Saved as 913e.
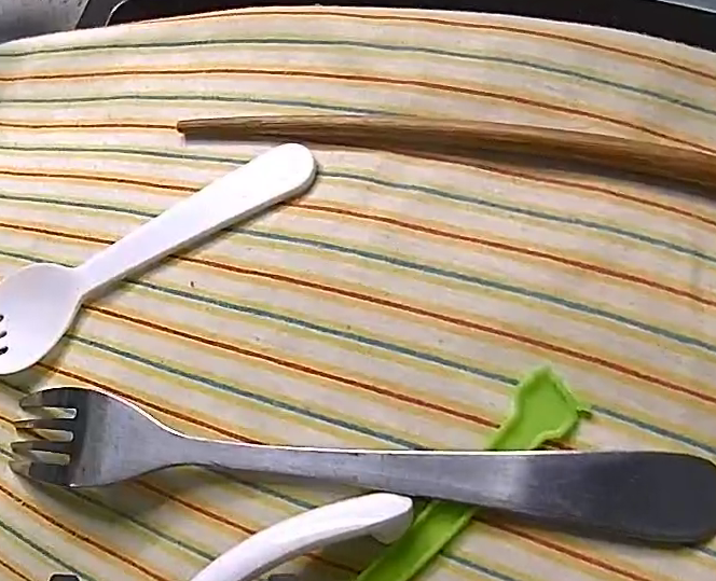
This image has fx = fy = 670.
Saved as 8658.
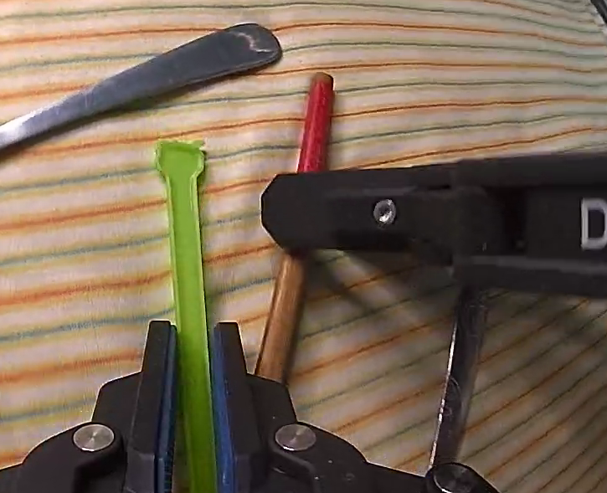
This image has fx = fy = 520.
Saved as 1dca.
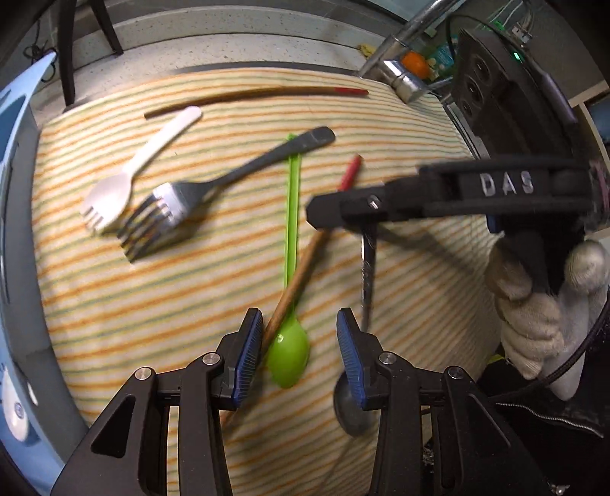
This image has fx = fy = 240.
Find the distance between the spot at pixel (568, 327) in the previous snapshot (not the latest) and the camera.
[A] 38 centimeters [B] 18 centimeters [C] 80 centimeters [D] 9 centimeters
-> [B] 18 centimeters
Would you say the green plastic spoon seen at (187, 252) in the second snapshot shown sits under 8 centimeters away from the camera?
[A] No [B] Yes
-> [A] No
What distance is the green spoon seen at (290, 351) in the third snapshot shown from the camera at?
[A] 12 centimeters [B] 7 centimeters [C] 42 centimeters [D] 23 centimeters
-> [A] 12 centimeters
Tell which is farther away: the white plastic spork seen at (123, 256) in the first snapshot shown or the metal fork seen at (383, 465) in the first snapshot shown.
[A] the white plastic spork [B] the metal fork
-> [A] the white plastic spork
